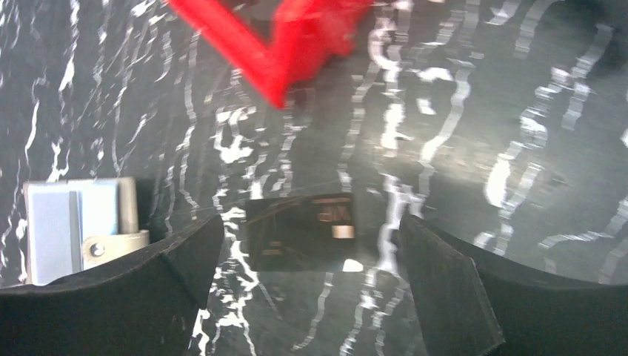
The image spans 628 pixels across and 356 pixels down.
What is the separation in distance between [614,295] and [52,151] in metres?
0.40

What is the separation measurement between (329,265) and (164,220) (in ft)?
0.47

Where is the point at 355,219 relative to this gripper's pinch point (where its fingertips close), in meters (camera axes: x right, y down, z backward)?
(0.029, 0.007, -0.067)

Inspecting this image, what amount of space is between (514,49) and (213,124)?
8.19 inches

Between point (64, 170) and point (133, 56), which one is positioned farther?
point (64, 170)

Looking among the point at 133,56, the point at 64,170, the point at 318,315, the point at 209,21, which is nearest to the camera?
the point at 209,21

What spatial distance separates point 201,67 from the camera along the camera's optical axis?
0.25 metres

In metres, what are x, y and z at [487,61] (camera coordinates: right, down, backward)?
(0.104, -0.071, -0.190)

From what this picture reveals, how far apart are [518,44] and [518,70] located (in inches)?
0.61

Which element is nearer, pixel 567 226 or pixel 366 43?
pixel 567 226

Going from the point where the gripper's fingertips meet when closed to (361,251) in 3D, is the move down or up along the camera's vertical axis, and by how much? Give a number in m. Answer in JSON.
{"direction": "down", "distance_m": 0.028}

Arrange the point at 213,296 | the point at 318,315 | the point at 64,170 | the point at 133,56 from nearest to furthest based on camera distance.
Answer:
the point at 318,315 → the point at 213,296 → the point at 133,56 → the point at 64,170

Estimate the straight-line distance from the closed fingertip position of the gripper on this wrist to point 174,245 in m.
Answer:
0.06

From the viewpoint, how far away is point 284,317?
0.767 feet

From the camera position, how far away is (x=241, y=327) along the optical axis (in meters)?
0.24

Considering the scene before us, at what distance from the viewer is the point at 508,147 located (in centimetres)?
18.8

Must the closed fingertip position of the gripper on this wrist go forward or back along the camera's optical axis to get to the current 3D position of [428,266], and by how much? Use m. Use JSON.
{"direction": "back", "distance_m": 0.040}

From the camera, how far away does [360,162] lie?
0.21 m

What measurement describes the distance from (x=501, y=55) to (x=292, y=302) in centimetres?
21.0

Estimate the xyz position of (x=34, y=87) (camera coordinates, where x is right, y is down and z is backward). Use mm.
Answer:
(-275, -91, -311)

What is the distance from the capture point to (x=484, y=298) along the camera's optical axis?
7.4cm

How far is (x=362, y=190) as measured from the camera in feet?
0.70

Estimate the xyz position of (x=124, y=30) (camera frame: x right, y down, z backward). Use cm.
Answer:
(-16.4, -13.0, -27.5)

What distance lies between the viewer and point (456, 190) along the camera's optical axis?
197 mm

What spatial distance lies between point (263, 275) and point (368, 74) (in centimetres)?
16.1

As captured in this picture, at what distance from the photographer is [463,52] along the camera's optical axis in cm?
19.4

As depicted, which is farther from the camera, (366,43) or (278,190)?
(278,190)
